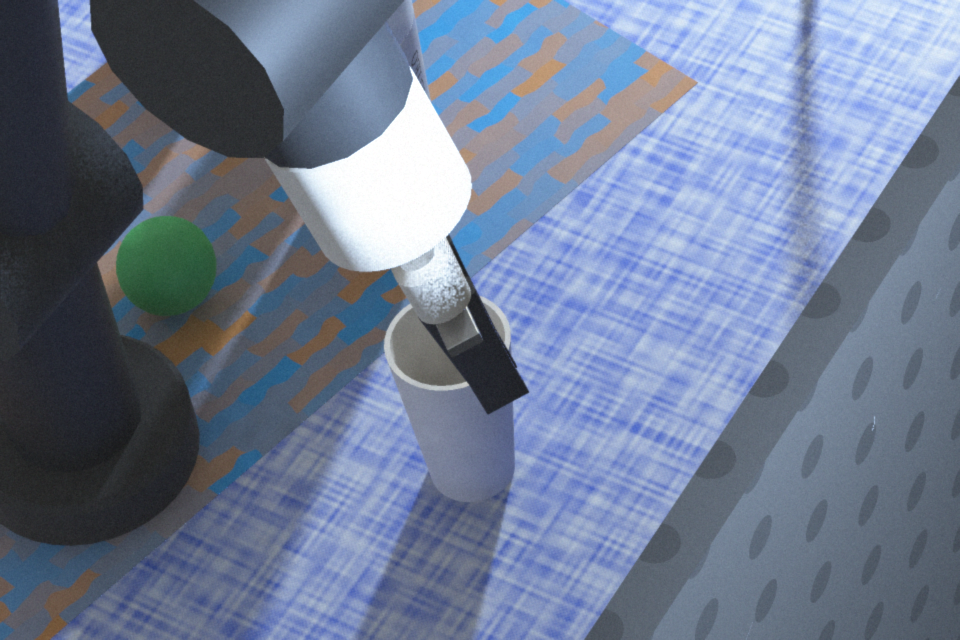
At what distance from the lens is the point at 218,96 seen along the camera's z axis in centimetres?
132.3

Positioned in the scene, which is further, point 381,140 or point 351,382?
point 351,382

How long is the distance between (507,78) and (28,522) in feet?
1.348

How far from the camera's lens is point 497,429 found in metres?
1.742

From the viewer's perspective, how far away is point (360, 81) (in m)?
1.350

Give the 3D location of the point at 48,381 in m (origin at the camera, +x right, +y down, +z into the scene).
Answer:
(-0.224, 0.032, 1.727)

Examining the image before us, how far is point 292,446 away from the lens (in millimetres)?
1825

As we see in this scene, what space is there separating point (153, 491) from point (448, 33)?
1.249 ft

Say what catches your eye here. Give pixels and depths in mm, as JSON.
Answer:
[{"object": "ball", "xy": [166, 266], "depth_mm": 1852}]

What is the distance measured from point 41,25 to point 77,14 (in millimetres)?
543

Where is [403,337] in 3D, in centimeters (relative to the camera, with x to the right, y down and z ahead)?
(-4.0, 0.9, 173.8)

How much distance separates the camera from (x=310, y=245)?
6.285 ft

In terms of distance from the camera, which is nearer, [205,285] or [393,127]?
[393,127]

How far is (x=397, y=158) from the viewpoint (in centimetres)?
137.9

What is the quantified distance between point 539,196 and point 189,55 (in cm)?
62.5

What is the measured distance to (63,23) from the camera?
2056 mm

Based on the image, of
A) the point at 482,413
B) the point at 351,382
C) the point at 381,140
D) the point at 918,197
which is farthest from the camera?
the point at 351,382

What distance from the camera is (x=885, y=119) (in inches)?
75.81
